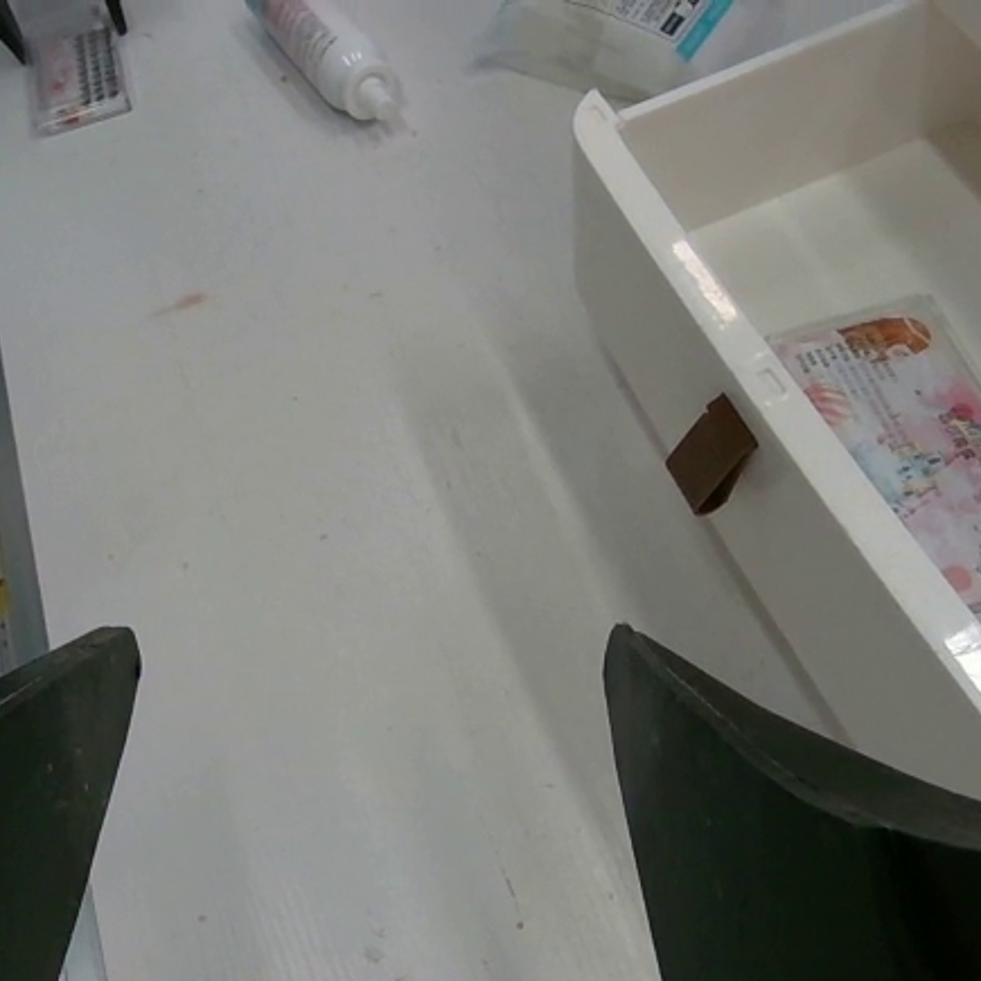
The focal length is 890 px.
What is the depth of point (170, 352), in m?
0.468
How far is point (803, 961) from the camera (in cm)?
7.8
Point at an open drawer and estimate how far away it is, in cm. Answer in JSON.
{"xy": [745, 249], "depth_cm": 34.8}
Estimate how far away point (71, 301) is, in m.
0.495
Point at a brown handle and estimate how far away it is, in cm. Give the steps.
Location: (711, 452)
Opposite edges: (686, 435), (739, 476)
Span in the image = √((739 − 686)² + (476 − 435)²) = 67 px
Physical span ≈ 2.1 cm
Depth = focal length × physical span ÷ span in the image = 890 × 2.1 ÷ 67 = 27.9 cm
